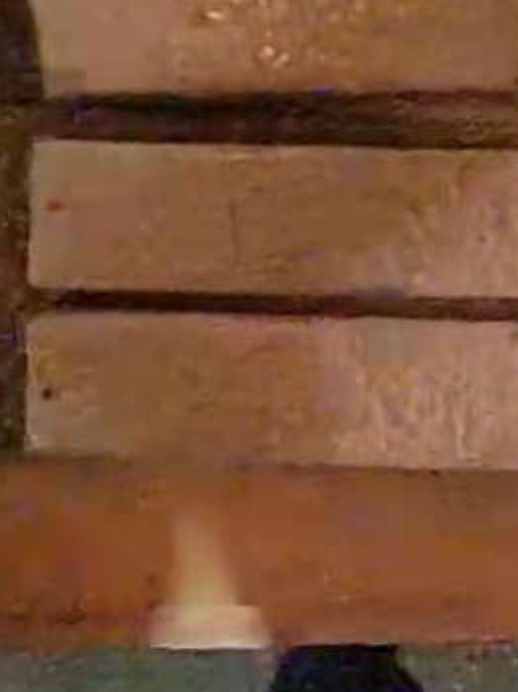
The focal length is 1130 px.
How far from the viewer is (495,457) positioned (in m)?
0.50

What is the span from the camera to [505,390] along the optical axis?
1.638ft

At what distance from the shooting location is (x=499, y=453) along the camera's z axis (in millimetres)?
498

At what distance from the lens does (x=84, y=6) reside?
505 millimetres

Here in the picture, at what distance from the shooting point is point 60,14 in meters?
0.50
